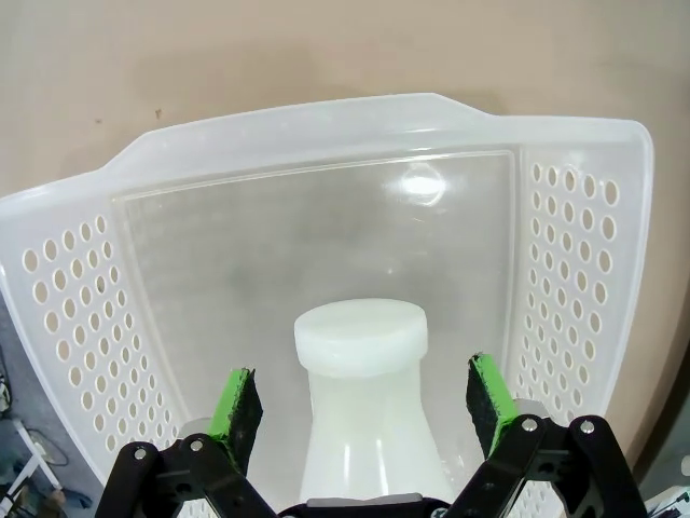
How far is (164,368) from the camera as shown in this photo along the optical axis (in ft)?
0.620

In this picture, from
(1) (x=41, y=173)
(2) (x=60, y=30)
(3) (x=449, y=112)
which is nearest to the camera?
(3) (x=449, y=112)

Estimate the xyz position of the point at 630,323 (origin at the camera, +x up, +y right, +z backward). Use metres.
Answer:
(-0.020, 0.098, -0.108)

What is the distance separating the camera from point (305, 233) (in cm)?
16.9

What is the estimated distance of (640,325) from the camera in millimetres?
199

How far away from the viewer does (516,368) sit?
190 mm

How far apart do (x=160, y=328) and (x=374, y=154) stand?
0.440 ft

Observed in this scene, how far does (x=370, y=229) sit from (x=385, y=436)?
8.7cm

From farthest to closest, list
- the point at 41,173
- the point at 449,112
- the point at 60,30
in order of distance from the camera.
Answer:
the point at 41,173 > the point at 60,30 > the point at 449,112

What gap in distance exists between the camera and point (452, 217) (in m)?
0.169

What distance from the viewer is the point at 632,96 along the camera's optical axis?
14.9 centimetres

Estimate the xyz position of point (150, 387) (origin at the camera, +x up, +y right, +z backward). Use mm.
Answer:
(-64, -100, -178)

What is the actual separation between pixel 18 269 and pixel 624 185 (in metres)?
0.201

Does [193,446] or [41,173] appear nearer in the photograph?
[193,446]

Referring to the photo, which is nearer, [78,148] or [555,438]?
[555,438]

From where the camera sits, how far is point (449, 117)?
83mm

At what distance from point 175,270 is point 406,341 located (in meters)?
0.111

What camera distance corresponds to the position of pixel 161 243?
0.167 metres

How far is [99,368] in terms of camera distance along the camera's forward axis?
0.459 ft

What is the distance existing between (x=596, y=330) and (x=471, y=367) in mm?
51

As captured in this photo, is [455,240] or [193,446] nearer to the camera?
[193,446]

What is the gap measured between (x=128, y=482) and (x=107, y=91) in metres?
0.159

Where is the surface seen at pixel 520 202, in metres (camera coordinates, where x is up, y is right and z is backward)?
(0.028, 0.080, -0.164)
